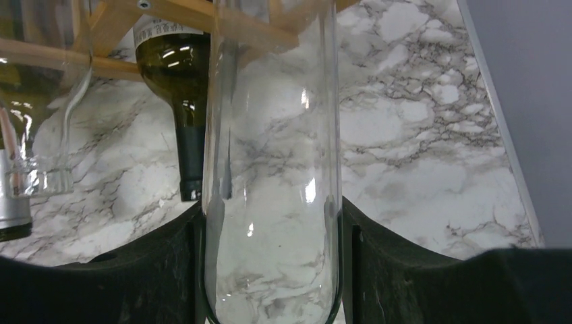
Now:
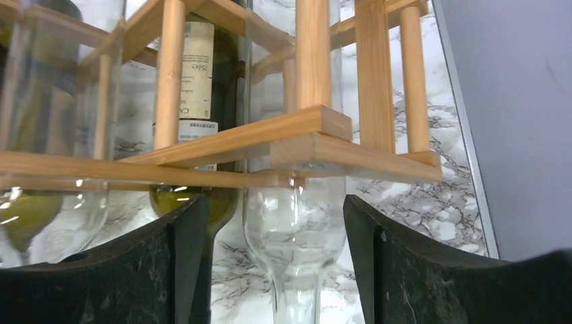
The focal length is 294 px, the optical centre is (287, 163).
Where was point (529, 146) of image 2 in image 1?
out of view
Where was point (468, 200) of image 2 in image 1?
[468, 61]
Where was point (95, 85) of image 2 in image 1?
out of view
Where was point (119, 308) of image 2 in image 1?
on the gripper
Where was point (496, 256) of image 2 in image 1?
[502, 113]
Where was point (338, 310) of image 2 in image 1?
[350, 184]
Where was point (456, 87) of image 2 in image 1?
out of view
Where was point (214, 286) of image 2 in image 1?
[223, 178]
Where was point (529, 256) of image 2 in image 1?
[535, 104]
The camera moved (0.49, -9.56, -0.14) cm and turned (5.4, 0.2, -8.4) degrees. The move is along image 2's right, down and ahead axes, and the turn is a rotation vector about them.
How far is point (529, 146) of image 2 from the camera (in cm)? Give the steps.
In image 1: out of view, so can't triangulate
Depth by eye ≈ 30.2 cm
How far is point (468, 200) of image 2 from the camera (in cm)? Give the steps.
In image 1: (468, 61)
Lens distortion: small
With the camera's turn undone = (468, 61) rotated by (-5.4, -0.2, 8.4) degrees = (473, 118)
Disparity in y = 118 − 200 = -82 px
Pixels from centre = 118 − 163 = -45 px
Depth = (focal length × move down − pixels from centre × move ahead) ÷ disparity = (294 × (-9.56) − (-45) × (-0.14)) ÷ (-82) = (-2810.64 − 6.3) ÷ (-82) = -2816.94 ÷ (-82) = 34.4 cm
